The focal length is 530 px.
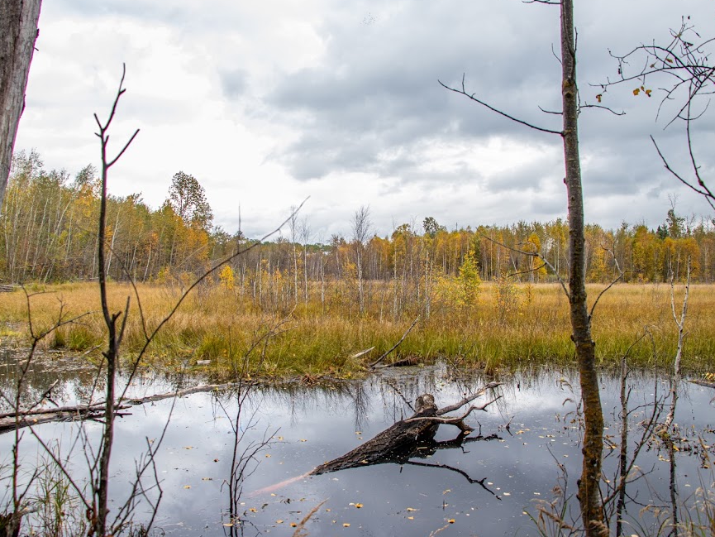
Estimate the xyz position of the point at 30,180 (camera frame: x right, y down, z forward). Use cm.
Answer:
(-2285, -611, 3711)

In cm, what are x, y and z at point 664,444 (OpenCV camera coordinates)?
(327, 187, 556)

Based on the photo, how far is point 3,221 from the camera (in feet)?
102

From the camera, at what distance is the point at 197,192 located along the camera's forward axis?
4679 centimetres

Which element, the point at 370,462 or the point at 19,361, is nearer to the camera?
the point at 370,462

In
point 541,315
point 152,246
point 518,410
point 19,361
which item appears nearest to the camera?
point 518,410

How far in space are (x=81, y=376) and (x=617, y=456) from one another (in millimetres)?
7980

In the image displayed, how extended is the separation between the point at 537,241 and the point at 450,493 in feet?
185

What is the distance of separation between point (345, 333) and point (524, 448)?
203 inches

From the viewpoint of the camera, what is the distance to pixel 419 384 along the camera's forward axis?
839 centimetres

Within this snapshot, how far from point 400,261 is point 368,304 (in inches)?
75.9

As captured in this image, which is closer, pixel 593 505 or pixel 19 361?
pixel 593 505

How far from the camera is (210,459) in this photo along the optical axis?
5.33 meters

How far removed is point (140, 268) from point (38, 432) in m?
44.6

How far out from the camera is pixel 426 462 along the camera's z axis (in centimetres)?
535

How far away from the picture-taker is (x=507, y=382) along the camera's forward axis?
8.43 m

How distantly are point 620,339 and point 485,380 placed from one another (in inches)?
146

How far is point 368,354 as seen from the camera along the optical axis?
9915 millimetres

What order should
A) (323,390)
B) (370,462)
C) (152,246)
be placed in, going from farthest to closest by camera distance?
(152,246) > (323,390) > (370,462)

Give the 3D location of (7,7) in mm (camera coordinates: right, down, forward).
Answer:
(-2120, -1580, 3220)

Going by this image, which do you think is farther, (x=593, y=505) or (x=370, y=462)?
(x=370, y=462)

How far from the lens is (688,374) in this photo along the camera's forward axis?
890cm

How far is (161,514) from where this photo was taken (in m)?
4.20
